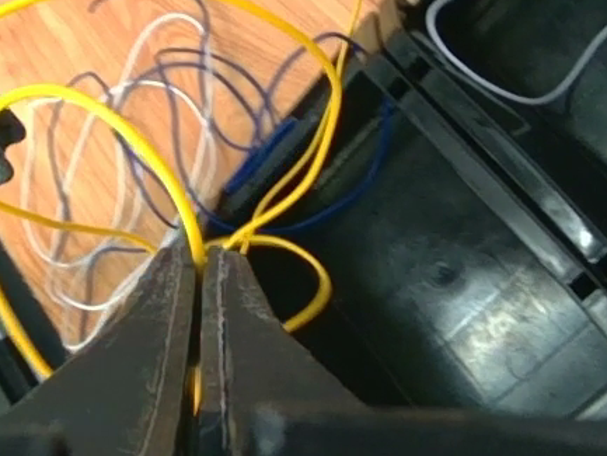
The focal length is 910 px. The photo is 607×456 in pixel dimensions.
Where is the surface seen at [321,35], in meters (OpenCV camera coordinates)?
(0.008, -0.089, 0.419)

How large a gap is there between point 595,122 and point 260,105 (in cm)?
15.6

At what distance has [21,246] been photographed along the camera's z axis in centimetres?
52.5

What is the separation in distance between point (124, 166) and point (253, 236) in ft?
0.376

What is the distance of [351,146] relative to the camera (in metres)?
0.406

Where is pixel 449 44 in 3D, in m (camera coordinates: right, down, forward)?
(0.057, -0.073, 0.363)

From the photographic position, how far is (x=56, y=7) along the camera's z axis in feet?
1.669

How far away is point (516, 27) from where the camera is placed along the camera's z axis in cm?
37.3

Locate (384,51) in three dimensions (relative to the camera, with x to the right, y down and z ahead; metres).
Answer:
(0.028, -0.063, 0.321)

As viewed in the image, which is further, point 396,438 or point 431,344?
point 431,344

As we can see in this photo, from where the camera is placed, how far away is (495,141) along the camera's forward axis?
11.75 inches

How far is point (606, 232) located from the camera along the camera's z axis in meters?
0.285

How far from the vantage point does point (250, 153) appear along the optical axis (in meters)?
0.406

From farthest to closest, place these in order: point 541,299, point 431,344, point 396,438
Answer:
point 431,344 > point 541,299 > point 396,438

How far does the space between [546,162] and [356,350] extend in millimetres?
137

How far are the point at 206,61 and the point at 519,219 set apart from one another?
0.215 meters

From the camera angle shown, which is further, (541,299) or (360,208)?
(360,208)

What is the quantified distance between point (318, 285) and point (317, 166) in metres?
0.058

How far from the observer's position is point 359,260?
16.06 inches

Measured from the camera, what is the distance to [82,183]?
49.9 cm

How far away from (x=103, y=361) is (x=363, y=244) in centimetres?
31.7

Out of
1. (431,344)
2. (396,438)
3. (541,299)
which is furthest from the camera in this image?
(431,344)
